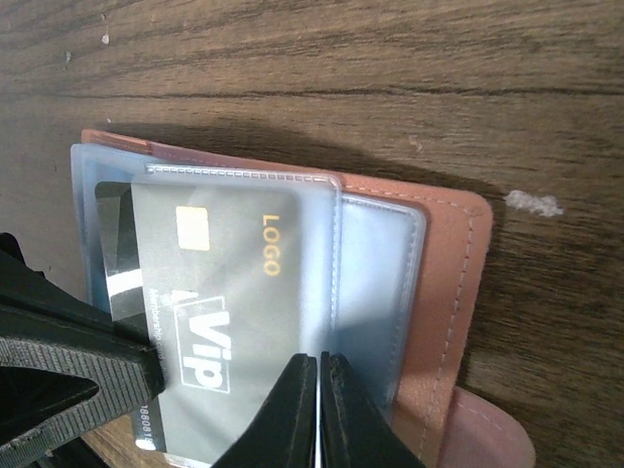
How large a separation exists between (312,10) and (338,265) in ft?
0.202

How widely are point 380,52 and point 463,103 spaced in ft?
0.072

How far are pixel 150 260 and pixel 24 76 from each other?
0.166 meters

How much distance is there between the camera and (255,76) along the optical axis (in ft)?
0.353

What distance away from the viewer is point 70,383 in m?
0.126

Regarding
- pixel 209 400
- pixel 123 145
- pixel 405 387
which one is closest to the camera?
pixel 405 387

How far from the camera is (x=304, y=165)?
3.98 inches

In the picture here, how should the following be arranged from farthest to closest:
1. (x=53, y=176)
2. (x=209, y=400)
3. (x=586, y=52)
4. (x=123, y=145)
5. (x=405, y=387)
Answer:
(x=53, y=176), (x=123, y=145), (x=209, y=400), (x=405, y=387), (x=586, y=52)

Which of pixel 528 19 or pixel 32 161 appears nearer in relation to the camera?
pixel 528 19

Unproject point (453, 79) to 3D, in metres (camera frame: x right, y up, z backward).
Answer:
(0.028, 0.031, -0.077)

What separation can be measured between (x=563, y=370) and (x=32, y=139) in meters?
0.244

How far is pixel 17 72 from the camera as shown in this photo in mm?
204

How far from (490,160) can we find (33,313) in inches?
4.92

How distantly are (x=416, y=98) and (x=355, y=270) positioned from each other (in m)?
0.039

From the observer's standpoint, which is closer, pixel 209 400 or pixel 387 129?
pixel 387 129

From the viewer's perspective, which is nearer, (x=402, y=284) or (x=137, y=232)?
(x=402, y=284)

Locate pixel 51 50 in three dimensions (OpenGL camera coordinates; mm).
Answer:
(-119, 84, -178)

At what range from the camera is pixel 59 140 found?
0.185 metres

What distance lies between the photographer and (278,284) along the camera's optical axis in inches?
3.66

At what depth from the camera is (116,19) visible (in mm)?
144

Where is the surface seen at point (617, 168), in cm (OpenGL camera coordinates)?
(5.0, 1.1, -6.4)

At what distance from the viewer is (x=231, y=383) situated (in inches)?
4.17

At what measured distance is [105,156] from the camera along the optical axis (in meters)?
0.130
